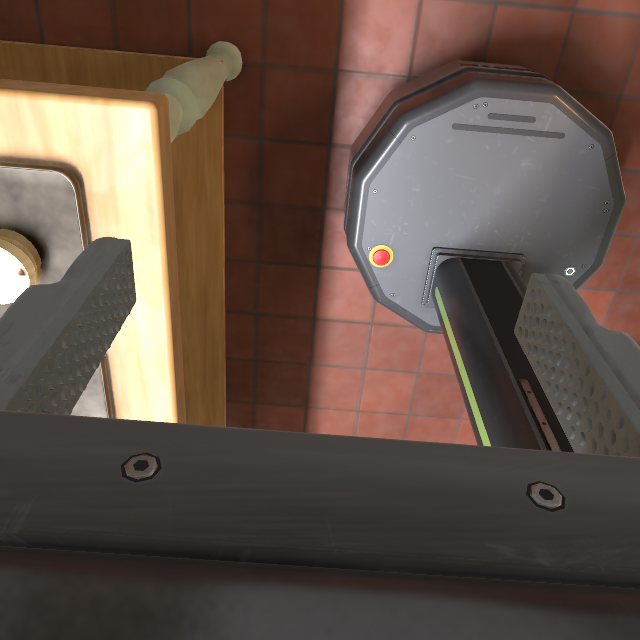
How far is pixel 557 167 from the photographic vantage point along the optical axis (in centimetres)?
101.7

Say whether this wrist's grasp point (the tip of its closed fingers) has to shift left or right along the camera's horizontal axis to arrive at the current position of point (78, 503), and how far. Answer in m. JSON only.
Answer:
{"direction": "left", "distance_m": 0.030}

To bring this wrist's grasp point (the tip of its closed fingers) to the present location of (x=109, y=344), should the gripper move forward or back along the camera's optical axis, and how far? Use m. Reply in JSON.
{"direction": "back", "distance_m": 0.020}

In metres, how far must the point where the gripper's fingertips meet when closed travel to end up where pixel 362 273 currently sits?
0.98

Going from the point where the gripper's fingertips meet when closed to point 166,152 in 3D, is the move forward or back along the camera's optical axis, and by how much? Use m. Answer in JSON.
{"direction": "forward", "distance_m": 0.272}

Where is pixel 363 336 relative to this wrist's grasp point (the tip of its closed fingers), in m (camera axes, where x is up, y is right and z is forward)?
(-0.053, 0.113, 1.358)

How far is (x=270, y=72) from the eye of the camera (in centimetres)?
118.4

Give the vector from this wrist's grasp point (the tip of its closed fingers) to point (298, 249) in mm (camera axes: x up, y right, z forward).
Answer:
(162, -55, 1229)

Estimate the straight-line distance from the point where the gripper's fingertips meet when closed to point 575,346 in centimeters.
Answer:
6.6

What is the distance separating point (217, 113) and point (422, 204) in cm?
40.5

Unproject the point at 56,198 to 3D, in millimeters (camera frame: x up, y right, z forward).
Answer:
(92, -200, 433)

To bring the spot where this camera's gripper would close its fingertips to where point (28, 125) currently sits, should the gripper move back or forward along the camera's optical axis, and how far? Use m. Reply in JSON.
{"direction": "forward", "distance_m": 0.244}

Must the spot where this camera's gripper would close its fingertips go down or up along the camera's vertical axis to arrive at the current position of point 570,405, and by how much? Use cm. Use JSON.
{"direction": "down", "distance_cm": 2.9}

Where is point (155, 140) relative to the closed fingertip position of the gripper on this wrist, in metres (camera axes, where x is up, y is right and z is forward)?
(0.120, -0.122, 0.249)

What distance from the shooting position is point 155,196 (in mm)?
433

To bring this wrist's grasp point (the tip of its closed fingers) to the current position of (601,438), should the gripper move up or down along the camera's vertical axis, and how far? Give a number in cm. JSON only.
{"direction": "down", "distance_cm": 3.4}

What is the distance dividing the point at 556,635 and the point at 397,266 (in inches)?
42.69

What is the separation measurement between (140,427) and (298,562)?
2.8 cm

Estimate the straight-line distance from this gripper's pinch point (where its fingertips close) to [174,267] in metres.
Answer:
0.35

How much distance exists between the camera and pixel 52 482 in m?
0.07
